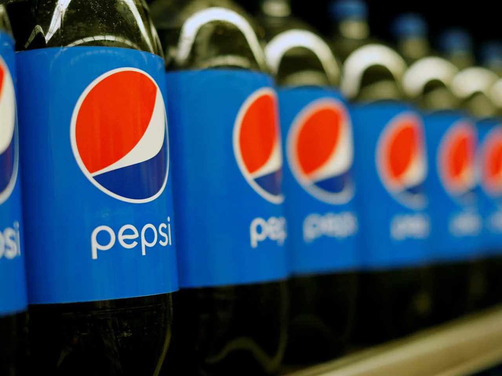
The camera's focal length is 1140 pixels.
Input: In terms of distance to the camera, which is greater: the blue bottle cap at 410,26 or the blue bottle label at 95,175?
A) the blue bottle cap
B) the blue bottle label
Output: A)
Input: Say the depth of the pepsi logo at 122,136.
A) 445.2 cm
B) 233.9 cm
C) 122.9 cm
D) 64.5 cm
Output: D)
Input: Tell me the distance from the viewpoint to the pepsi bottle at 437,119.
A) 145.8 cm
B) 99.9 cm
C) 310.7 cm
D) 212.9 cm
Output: B)
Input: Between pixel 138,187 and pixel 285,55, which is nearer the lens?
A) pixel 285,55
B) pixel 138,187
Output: B)
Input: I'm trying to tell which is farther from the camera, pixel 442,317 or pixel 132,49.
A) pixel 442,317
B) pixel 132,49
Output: A)
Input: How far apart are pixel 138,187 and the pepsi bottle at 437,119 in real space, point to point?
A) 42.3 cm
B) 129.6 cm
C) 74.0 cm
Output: A)
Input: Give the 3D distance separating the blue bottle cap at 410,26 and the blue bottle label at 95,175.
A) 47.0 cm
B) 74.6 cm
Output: A)
